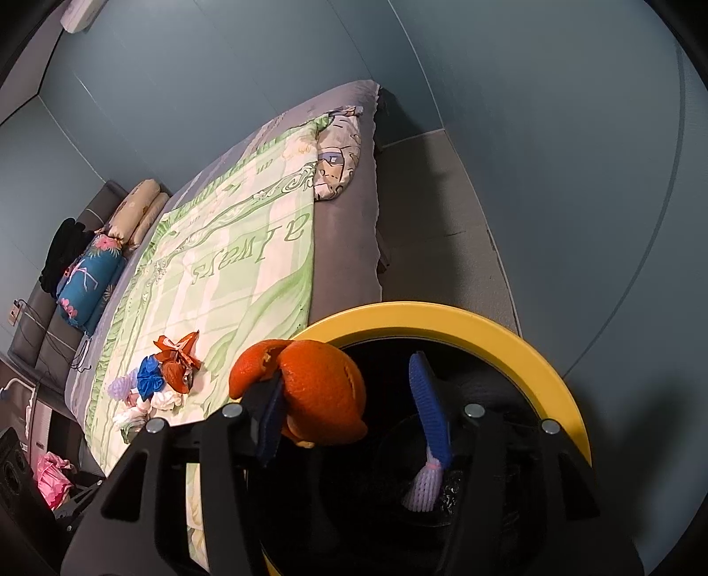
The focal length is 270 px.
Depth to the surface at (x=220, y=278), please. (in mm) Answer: That's 488 mm.
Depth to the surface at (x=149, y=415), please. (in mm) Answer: That's 365 mm.
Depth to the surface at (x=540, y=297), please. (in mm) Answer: That's 401 mm.
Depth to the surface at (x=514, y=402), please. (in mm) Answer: That's 147 mm.
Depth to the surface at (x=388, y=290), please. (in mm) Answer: That's 899 mm.
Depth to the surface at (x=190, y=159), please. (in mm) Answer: That's 1582 mm.
